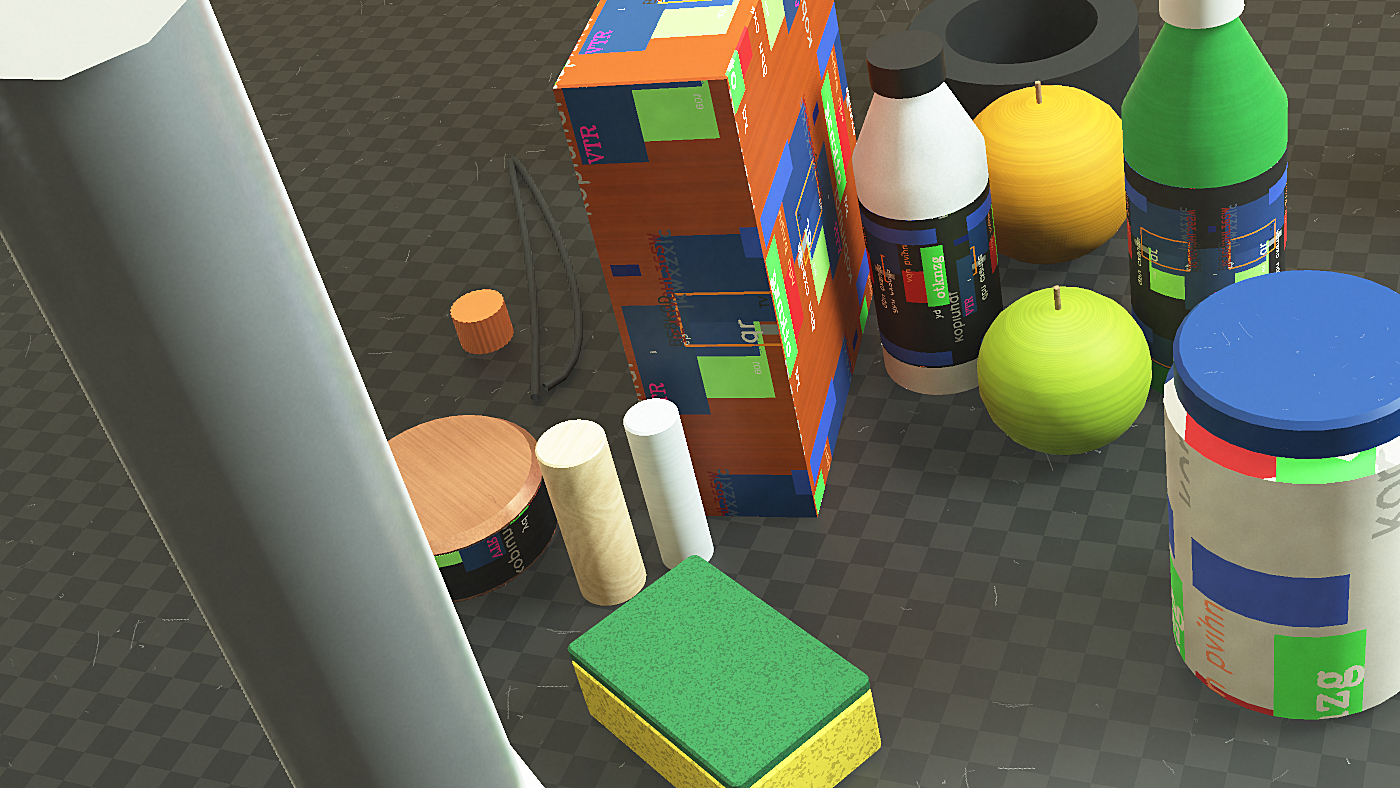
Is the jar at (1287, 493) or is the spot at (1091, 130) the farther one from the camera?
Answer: the spot at (1091, 130)
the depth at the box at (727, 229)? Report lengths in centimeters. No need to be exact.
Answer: 65 centimetres
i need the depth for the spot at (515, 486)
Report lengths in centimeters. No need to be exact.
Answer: 73 centimetres
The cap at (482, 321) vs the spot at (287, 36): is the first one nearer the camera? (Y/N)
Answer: Y
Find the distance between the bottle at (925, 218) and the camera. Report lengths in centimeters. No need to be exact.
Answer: 72 centimetres
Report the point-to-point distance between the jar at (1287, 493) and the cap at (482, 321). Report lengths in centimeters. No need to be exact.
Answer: 42 centimetres
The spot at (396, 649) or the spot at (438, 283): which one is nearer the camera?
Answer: the spot at (396, 649)
